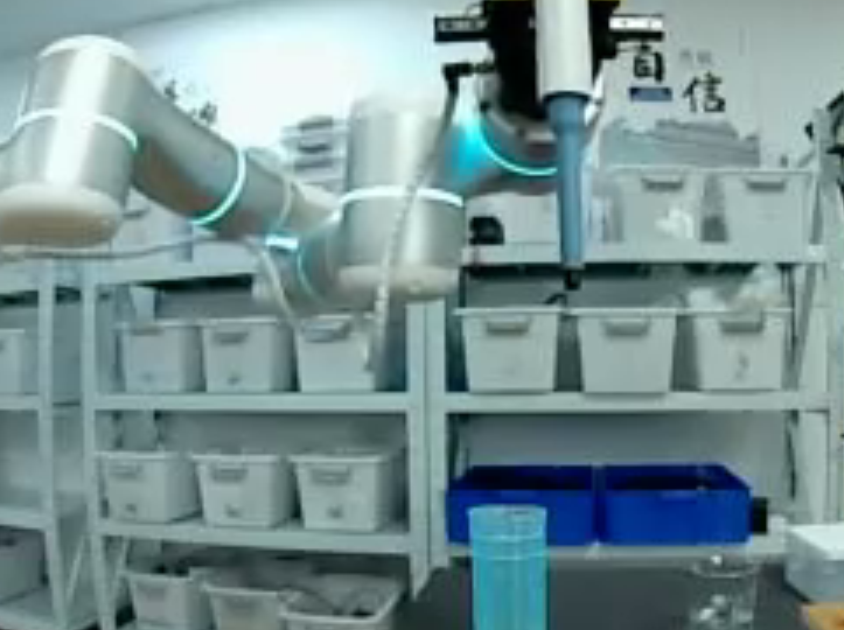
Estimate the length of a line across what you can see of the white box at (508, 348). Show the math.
True size ≈ 26.0 cm
Opposite edges: (464, 348), (558, 348)
Size in the image = 558 - 464 = 94 px
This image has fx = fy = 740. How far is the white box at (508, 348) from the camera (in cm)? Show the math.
Depth = focal length × true size / size in the image = 740 × 26.0 / 94 = 204.7 cm
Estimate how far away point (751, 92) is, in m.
2.516
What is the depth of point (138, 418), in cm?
265.6
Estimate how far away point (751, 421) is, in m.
2.526
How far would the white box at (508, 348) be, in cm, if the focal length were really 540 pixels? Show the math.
Depth = focal length × true size / size in the image = 540 × 26.0 / 94 = 149.4 cm
